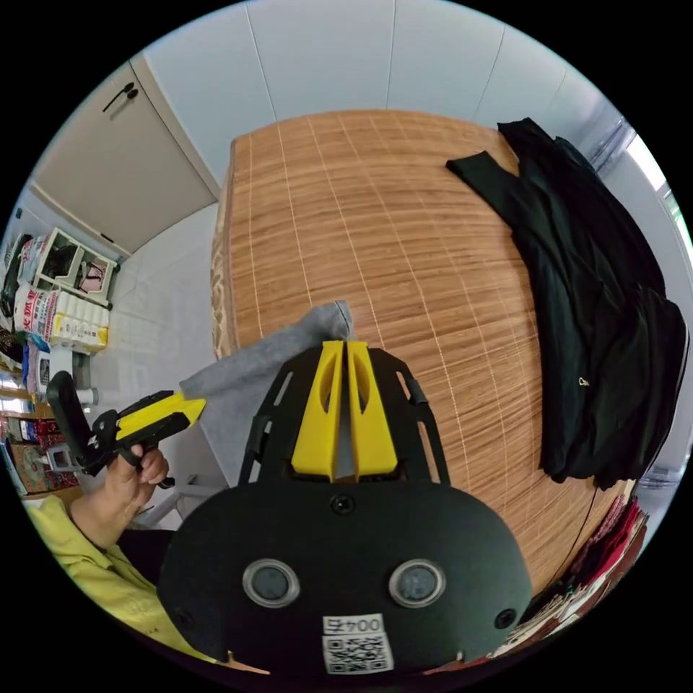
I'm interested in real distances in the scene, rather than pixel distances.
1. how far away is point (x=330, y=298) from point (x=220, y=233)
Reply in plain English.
Measured point to point, point (x=220, y=233) and point (x=330, y=298) are 19.8 cm apart.
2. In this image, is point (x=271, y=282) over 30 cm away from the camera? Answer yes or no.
No
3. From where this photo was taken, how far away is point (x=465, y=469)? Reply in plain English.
The z-distance from the camera to point (x=465, y=469) is 17.9 cm.
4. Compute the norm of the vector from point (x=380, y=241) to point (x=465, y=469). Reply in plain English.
The segment joining point (x=380, y=241) and point (x=465, y=469) has a length of 28.1 cm.
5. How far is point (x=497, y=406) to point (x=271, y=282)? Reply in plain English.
The real-world distance between point (x=497, y=406) and point (x=271, y=282) is approximately 29.5 cm.
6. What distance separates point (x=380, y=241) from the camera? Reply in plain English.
The range from the camera to point (x=380, y=241) is 21.1 cm.
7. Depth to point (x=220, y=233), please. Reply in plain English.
From the lens, point (x=220, y=233) is about 22.2 cm away.
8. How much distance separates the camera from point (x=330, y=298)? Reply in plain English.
The estimated depth of point (x=330, y=298) from the camera is 20.3 cm.
